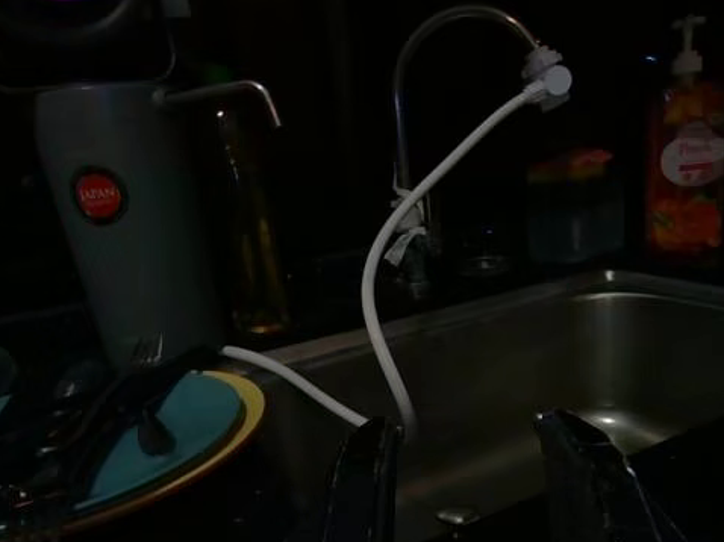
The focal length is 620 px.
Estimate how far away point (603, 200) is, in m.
0.80
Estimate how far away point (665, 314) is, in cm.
71.9
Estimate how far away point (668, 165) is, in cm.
74.1
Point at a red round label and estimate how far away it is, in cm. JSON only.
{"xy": [99, 197], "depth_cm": 49.7}
